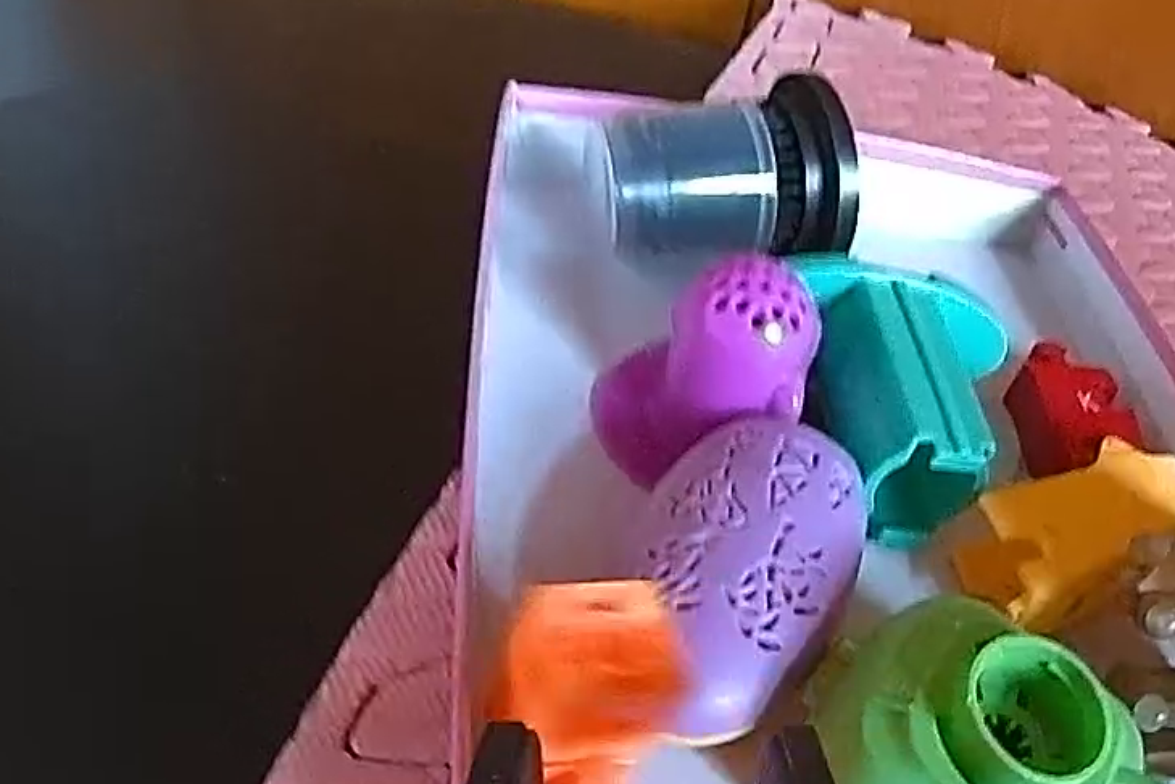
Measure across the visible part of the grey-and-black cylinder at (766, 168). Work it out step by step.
True size ≈ 6.5 cm
Endpoints: (605, 183), (858, 161)
Apparent size = sqrt((858 - 605)^2 + (183 - 161)^2) = 254 px
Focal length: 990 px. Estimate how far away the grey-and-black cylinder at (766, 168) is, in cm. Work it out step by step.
Distance from the camera = focal length * true size / apparent size = 990 * 6.5 / 254 = 25.3 cm
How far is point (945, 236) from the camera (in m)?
0.31
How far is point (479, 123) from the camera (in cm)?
37.8
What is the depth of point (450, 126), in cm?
37.5
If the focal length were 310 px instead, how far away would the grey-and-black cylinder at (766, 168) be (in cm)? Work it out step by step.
Distance from the camera = focal length * true size / apparent size = 310 * 6.5 / 254 = 7.9 cm
